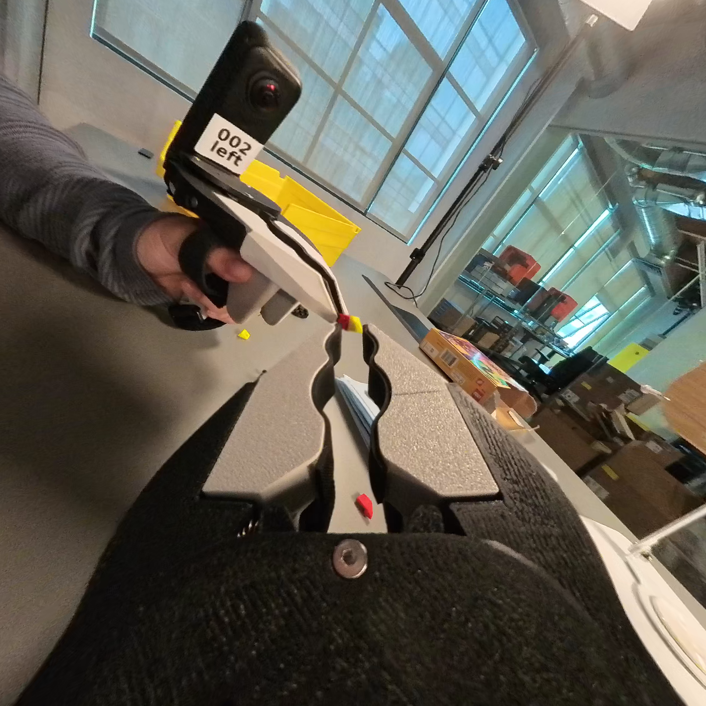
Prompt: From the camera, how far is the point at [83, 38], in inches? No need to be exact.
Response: Close to 69 inches.

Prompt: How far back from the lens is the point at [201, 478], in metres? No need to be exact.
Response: The camera is 0.07 metres from the point at [201, 478].

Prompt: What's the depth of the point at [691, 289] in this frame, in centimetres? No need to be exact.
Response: Close to 465 centimetres.

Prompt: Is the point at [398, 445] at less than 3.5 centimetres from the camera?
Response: No.

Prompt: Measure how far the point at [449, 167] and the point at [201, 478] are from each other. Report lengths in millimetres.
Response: That's roughly 3917 millimetres.

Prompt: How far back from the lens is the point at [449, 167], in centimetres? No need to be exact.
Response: It's roughly 322 centimetres from the lens.

